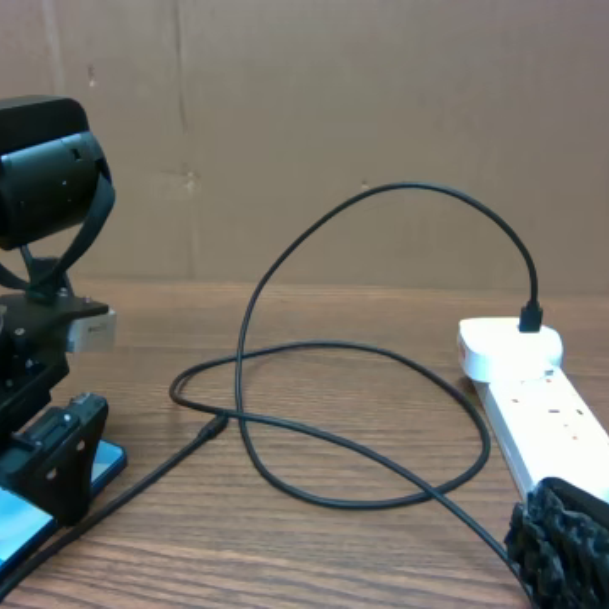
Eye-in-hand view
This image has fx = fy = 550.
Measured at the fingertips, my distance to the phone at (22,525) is 0.27 meters.
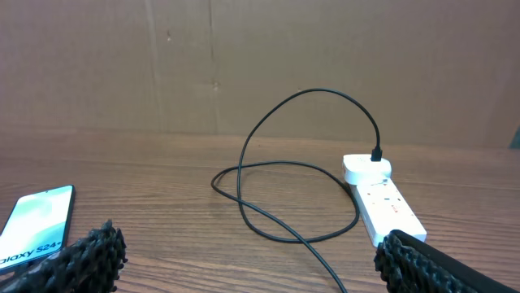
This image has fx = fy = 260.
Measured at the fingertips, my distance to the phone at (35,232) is 0.39 meters.
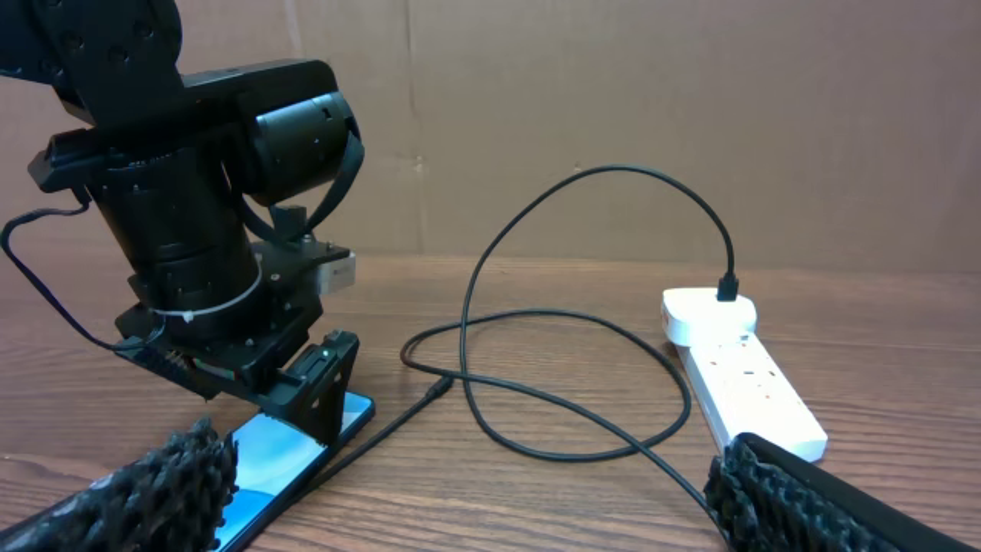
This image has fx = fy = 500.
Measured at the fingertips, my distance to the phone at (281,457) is 0.28 meters.
